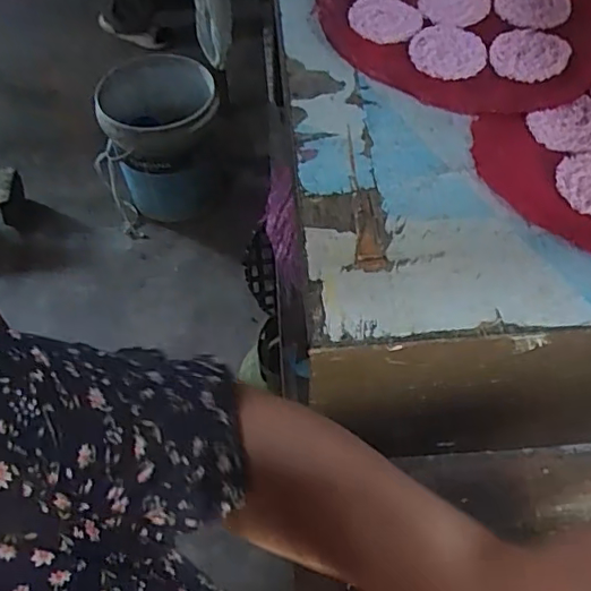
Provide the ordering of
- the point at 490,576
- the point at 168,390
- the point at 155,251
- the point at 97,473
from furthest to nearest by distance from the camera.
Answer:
the point at 155,251 > the point at 168,390 > the point at 97,473 > the point at 490,576

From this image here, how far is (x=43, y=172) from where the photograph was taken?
1.942 meters

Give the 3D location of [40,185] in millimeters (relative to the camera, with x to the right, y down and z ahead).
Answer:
(-779, -337, 1922)

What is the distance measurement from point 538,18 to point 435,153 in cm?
23.5

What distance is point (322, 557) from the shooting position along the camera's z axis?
0.307 m

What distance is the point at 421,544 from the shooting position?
27.4cm

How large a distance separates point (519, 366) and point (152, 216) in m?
1.438

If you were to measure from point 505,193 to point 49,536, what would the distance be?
0.454 meters

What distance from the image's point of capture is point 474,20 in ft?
2.240

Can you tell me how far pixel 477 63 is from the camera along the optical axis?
0.649m

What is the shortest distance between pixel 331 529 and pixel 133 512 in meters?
0.098

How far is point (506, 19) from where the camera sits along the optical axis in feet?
2.229

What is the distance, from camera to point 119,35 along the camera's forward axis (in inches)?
82.75

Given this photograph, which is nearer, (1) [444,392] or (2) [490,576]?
(2) [490,576]

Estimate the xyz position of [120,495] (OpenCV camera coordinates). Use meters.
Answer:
(-0.083, 0.095, 0.299)

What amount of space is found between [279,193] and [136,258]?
0.990 m

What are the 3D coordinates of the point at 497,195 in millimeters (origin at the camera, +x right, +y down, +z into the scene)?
(177, -88, 551)

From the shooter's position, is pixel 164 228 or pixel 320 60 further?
pixel 164 228

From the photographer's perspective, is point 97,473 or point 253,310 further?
point 253,310

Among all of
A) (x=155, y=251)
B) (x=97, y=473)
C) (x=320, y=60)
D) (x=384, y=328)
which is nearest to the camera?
(x=97, y=473)

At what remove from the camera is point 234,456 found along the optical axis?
1.069ft

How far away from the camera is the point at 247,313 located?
162.1 cm

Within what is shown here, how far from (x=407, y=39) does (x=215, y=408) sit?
1.646 ft
